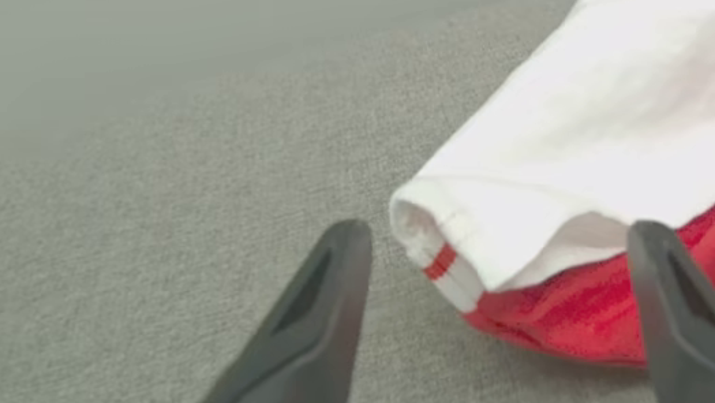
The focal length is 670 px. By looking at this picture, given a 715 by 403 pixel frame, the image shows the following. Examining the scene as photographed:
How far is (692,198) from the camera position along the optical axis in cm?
15.2

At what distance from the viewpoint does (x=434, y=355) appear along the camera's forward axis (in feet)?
0.581

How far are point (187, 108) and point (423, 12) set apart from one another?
1.110ft

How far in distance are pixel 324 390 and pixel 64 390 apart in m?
0.158

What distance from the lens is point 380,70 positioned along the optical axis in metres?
0.303

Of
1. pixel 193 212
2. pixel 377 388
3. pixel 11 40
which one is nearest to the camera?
pixel 377 388

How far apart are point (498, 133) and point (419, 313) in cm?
5.8

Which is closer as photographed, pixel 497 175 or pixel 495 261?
pixel 495 261

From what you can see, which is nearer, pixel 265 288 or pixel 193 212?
pixel 265 288

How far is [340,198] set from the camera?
23.5 cm

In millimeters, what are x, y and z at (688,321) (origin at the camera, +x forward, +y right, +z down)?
(74, 39, 15)

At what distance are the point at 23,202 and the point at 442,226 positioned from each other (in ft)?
0.735

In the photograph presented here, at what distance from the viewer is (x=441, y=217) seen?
0.131 metres

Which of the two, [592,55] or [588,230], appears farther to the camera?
[592,55]

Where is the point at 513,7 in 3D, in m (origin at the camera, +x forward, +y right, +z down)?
(0.311, 0.074, -0.093)

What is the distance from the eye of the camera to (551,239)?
0.129 m

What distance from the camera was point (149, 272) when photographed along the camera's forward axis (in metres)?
0.239

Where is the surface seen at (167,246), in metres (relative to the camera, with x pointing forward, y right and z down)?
(0.248, -0.063, 0.015)

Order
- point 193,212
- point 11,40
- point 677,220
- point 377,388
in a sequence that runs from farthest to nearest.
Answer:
point 11,40
point 193,212
point 377,388
point 677,220

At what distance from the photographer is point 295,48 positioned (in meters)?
0.635

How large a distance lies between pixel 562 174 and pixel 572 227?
0.030m

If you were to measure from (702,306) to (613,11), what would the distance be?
0.119 metres

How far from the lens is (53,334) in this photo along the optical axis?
0.233m
